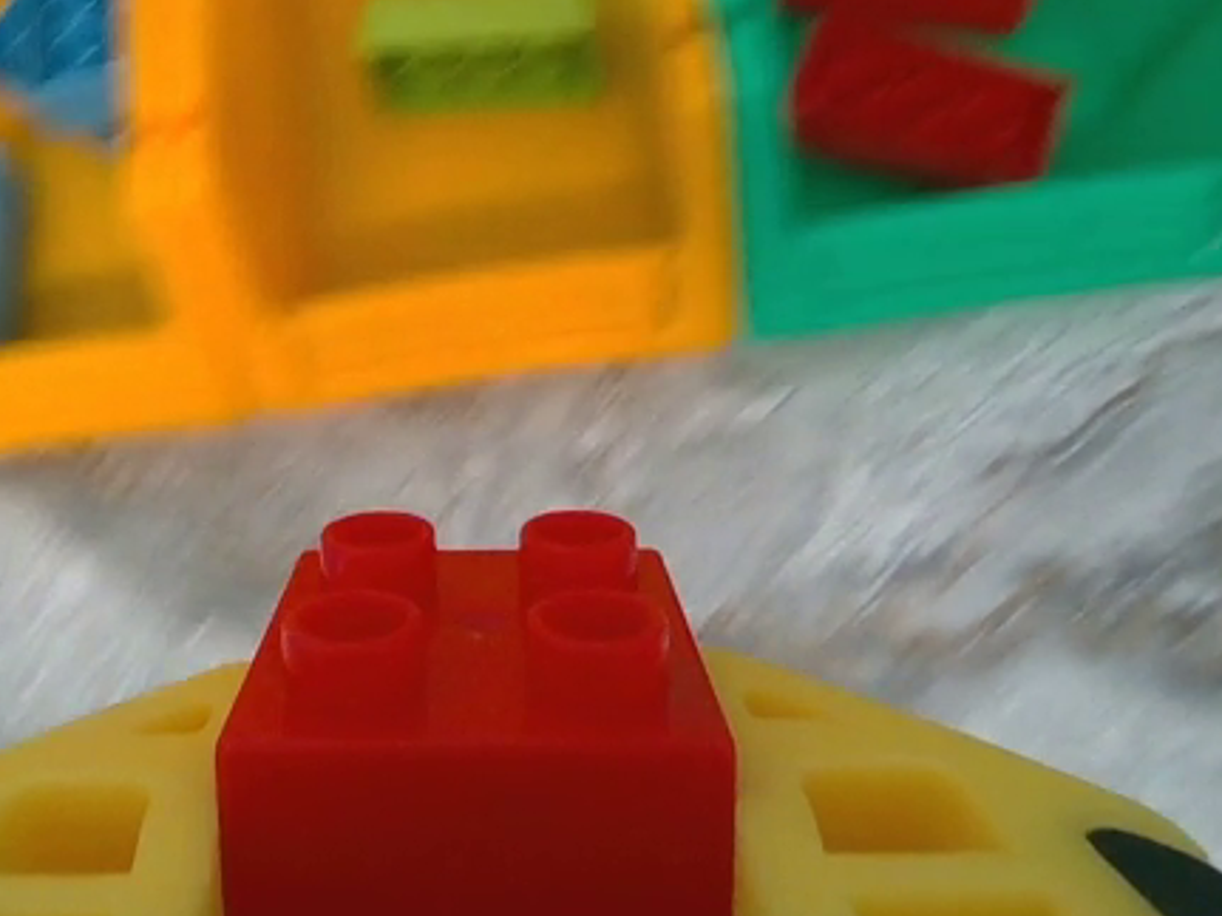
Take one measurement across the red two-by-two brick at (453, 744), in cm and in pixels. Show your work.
Physical size ≈ 2.8 cm
Endpoints: (219, 744), (732, 744)
Size in the image = 732 - 219 = 513 px
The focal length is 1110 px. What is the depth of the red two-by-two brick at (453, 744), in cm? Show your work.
Distance from the camera = focal length · physical size / size in the image = 1110 · 2.8 / 513 = 6.1 cm
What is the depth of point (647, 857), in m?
0.061
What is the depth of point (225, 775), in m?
0.061
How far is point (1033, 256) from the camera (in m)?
0.249
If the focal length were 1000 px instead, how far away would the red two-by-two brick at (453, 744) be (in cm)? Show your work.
Distance from the camera = focal length · physical size / size in the image = 1000 · 2.8 / 513 = 5.5 cm
